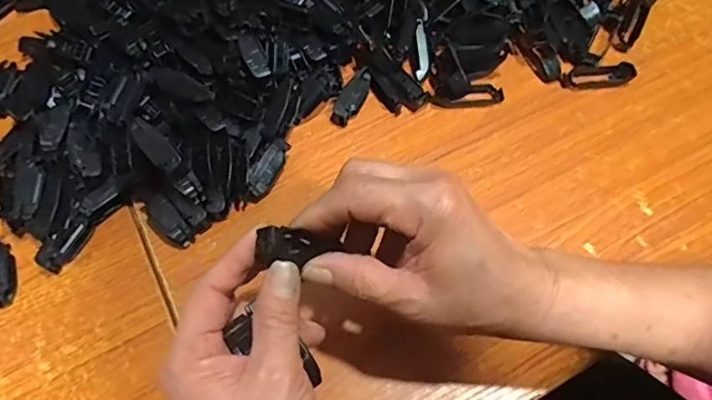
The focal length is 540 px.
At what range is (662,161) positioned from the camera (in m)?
0.416

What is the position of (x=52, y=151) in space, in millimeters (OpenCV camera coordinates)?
(-220, -35, 390)

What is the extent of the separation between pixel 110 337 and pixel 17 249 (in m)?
0.105

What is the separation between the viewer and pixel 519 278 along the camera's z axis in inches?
10.38

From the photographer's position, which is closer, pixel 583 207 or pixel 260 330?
pixel 260 330

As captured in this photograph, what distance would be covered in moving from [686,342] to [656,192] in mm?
163

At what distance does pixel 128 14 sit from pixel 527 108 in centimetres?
32.9

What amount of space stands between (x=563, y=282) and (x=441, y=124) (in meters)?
0.197

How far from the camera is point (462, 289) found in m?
0.257

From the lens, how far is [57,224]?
1.238 feet

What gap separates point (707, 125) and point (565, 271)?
0.245 meters

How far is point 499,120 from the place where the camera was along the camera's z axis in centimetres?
43.6

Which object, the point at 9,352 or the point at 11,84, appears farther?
the point at 11,84

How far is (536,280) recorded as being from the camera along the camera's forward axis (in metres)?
0.268

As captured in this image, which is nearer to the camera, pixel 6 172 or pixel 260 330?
pixel 260 330

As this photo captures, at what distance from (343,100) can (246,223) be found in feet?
0.407

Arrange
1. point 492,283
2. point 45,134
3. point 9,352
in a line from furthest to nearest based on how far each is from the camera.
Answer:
point 45,134 → point 9,352 → point 492,283

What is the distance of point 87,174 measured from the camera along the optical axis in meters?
0.379

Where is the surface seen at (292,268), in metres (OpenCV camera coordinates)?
(-0.033, 0.035, 0.279)

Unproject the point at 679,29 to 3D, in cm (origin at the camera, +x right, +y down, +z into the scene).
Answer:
(28.4, -14.9, 47.2)

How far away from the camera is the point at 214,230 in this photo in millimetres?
397

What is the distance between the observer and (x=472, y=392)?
13.43 inches

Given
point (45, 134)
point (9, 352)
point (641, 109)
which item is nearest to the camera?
point (9, 352)
